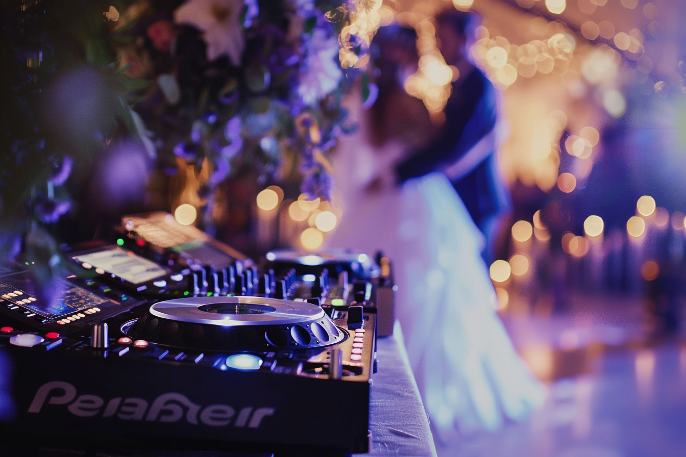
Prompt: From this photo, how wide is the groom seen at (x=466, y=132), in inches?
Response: ~16.6 in

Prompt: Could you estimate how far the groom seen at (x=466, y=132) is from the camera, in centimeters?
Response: ~311.2 cm

